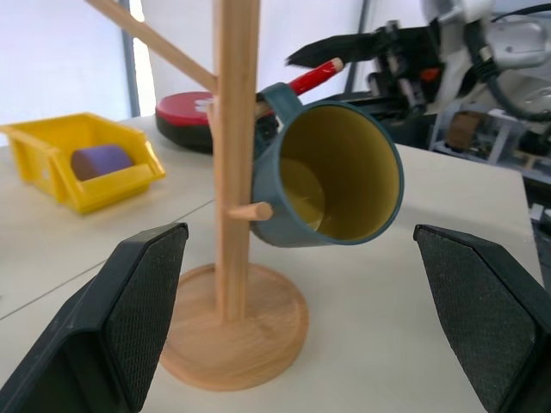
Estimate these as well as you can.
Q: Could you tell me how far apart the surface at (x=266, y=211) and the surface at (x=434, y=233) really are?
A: about 9.6 centimeters
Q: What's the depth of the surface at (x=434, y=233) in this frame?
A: about 9.5 centimeters
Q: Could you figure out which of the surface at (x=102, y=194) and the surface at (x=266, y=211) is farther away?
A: the surface at (x=102, y=194)
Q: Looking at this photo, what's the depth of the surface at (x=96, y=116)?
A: about 50.3 centimeters
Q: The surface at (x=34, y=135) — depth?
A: about 44.9 centimeters
